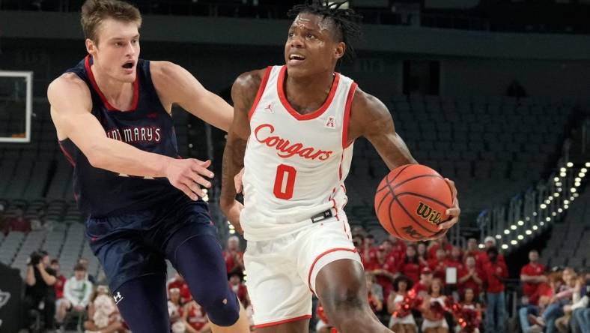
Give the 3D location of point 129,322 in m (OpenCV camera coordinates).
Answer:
(-0.90, 0.84, 5.06)

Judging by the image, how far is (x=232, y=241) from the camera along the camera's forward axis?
13.8m

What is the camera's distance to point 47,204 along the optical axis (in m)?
19.2

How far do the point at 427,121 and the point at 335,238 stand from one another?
732 inches

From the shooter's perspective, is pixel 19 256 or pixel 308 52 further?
pixel 19 256

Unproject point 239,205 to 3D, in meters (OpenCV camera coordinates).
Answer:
(-0.34, 0.23, 5.63)

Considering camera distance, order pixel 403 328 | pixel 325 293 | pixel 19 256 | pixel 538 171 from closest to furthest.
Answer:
1. pixel 325 293
2. pixel 403 328
3. pixel 19 256
4. pixel 538 171

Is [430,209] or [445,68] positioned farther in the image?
[445,68]

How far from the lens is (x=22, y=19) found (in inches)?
904

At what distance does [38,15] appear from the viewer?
22.9 m

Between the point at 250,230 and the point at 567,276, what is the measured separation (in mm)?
8343

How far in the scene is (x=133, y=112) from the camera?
5133mm

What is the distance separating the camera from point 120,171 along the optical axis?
4.51 metres

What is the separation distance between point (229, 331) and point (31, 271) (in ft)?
27.7

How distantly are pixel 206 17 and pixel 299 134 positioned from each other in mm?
18812

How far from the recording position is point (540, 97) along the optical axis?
85.8ft

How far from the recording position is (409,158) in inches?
199

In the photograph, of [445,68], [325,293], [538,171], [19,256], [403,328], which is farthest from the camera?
[445,68]

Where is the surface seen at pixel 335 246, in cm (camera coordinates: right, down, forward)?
(21, 41, 482)

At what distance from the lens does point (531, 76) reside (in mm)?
26453

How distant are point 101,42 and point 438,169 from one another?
55.2 ft

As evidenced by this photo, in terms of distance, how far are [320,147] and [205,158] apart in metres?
17.0

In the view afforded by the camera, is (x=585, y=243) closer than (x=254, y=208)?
No
